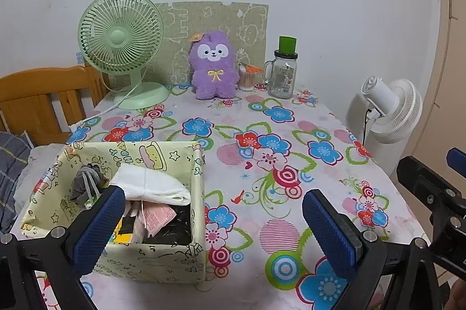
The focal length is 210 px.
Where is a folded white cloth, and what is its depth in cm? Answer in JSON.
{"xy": [151, 184], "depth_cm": 23.6}
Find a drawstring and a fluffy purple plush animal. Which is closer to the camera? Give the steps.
Drawstring: at (87, 182), depth: about 22.3 cm
Fluffy purple plush animal: at (213, 65), depth: about 60.1 cm
Compare the depths: 22.3 < 60.1
Answer: drawstring
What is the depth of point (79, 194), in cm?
23.0
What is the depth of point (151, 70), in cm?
71.7
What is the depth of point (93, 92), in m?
0.687
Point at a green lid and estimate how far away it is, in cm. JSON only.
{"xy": [288, 45], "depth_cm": 56.3}
